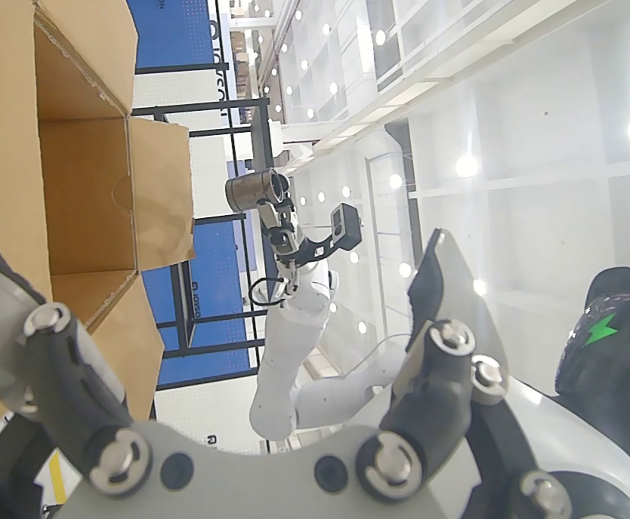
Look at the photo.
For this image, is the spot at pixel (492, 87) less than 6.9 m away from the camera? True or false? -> True.
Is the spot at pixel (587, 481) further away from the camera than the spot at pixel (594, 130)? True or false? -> False.
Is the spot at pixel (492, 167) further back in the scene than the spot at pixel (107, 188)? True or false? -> True.
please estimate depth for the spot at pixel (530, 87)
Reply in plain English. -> The spot at pixel (530, 87) sits about 4.09 m away.
